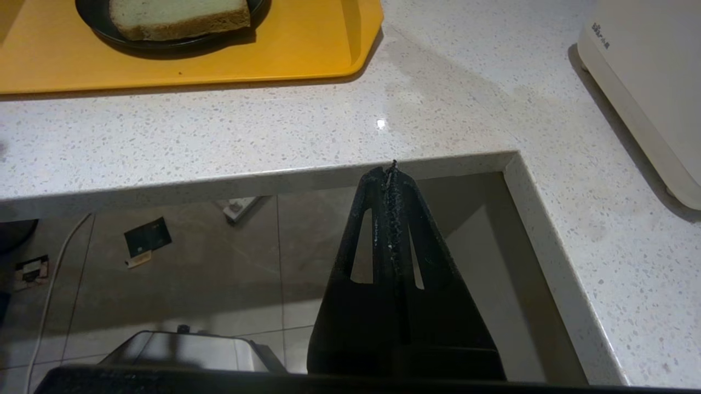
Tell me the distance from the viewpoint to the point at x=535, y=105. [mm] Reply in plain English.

From the look of it, the point at x=535, y=105 is 364 millimetres from the camera.

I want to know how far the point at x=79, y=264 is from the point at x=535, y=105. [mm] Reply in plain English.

Straight-line distance, the point at x=79, y=264 to the point at x=535, y=105: 1356 millimetres.

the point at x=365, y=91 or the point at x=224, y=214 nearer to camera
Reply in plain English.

For the point at x=365, y=91 versus the point at x=224, y=214, closer to the camera is the point at x=365, y=91.

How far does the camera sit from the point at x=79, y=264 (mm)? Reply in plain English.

The picture puts the point at x=79, y=264 at a depth of 1131 millimetres.

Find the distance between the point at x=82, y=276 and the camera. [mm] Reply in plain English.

The point at x=82, y=276 lies at roughly 1114 millimetres from the camera.

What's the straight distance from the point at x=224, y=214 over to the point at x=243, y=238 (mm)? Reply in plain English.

Measured point to point, the point at x=224, y=214 and the point at x=243, y=238 are 119 millimetres apart.

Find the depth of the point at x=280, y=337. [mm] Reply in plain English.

Looking through the camera, the point at x=280, y=337 is about 1050 millimetres away.

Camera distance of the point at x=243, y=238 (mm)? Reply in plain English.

The distance from the camera to the point at x=243, y=238 is 1201 millimetres.

